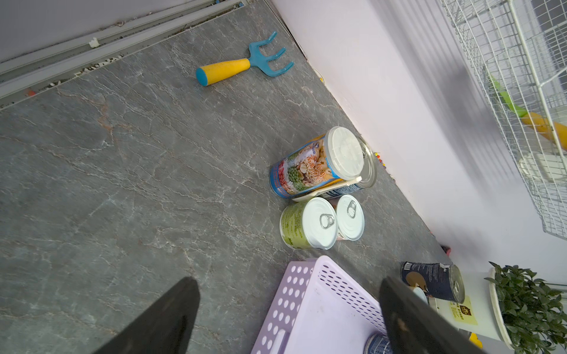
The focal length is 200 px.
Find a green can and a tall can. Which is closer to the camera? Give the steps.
Green can: pixel (308, 220), depth ≈ 29.7 cm
Tall can: pixel (327, 161), depth ≈ 24.2 cm
Comparison: 24.2 < 29.7
Closer to the camera: tall can
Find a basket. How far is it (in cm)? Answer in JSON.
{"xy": [323, 316], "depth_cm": 33.9}
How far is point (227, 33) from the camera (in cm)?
37.2
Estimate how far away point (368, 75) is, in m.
0.485
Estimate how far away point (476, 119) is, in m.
0.452
